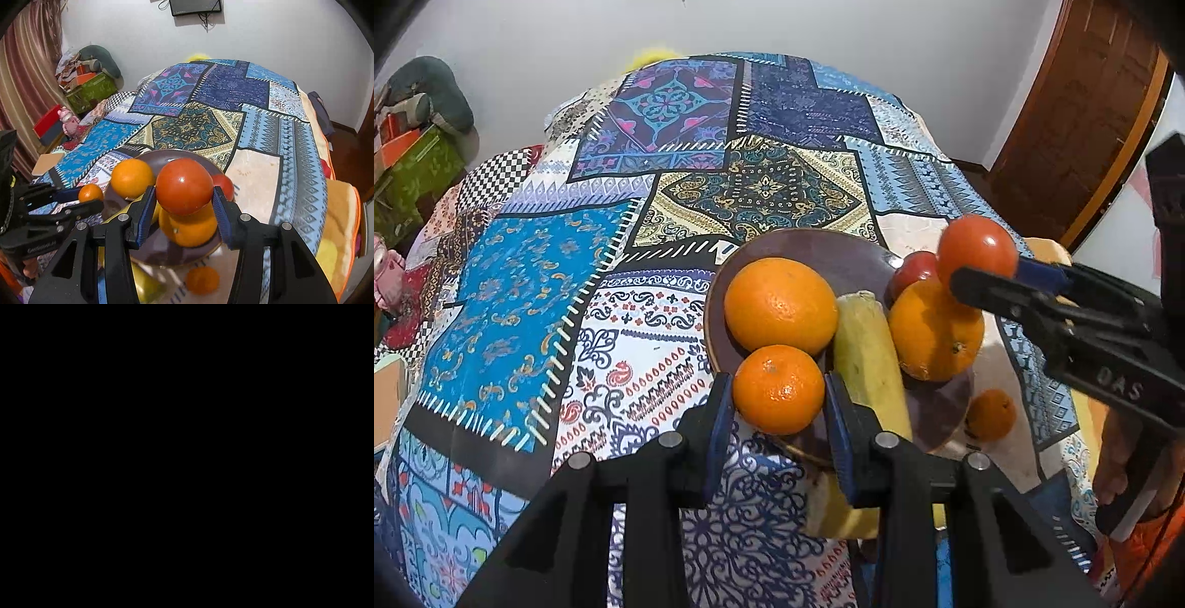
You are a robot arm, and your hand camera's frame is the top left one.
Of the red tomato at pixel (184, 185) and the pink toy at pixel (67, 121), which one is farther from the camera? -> pink toy
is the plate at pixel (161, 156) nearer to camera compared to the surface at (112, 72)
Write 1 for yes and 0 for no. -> 1
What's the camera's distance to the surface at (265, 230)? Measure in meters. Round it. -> 0.06
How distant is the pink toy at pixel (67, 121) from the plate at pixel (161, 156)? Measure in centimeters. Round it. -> 86
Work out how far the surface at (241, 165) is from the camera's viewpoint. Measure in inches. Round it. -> 9
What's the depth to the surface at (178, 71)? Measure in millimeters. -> 454
